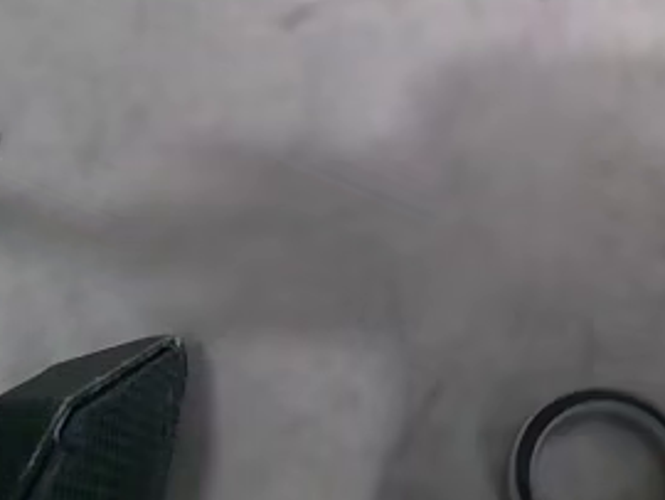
### Does the spot at pixel (577, 92) fall at a range of less than 200 mm from the camera? Answer yes or no.
Yes

### Work out which of the spot at pixel (52, 390) and the spot at pixel (237, 20) is closer to the camera.
I'd say the spot at pixel (52, 390).

### How far apart, point to point, are the spot at pixel (572, 188) and the spot at pixel (624, 378), in mm?
Roughly 26 mm in a straight line.

### Tell me how far into the scene the spot at pixel (338, 178) sits, measured from the camera. (in mm)
Somewhere near 122 mm.

